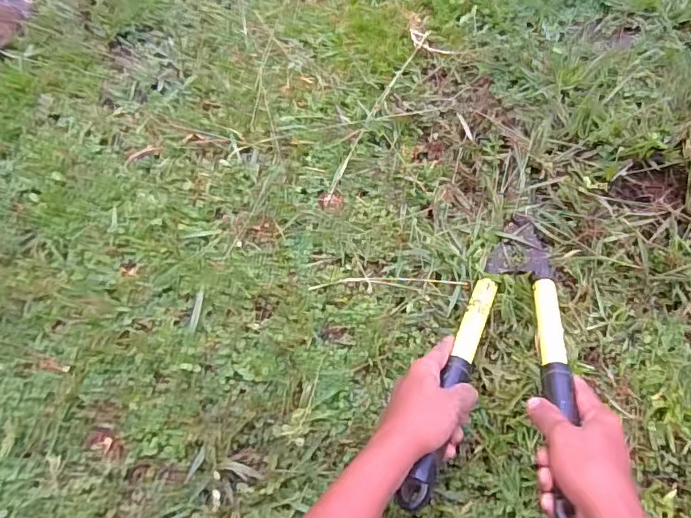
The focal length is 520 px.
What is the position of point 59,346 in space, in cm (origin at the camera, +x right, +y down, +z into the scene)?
(-28.0, 8.2, 60.5)

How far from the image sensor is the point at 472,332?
1.767 feet

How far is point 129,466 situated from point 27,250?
290 mm

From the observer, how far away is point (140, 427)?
559 mm

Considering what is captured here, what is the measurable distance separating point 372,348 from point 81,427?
0.276 meters

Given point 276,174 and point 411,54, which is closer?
point 276,174

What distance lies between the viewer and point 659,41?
72.2 centimetres

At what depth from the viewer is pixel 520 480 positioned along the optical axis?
1.639 ft

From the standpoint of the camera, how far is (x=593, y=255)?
58.0 centimetres

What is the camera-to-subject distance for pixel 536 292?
1.794 ft

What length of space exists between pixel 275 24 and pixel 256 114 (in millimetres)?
213

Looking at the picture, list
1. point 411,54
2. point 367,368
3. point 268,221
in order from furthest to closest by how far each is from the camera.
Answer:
point 411,54 → point 268,221 → point 367,368

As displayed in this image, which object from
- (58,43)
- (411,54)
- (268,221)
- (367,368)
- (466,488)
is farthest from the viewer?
(58,43)

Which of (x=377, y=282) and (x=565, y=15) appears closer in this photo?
(x=377, y=282)

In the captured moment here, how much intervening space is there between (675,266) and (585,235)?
4.24 inches

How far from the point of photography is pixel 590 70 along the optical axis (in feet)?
2.282

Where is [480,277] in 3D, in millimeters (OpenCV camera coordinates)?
(155, 21, 579)

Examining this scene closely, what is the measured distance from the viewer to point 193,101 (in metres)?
0.785

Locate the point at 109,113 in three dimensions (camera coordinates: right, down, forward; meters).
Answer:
(-0.331, -0.214, 0.799)

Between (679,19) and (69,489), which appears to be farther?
(679,19)

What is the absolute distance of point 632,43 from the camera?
2.412ft

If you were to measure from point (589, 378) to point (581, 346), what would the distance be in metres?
0.033

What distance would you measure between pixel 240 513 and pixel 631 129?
2.057 feet
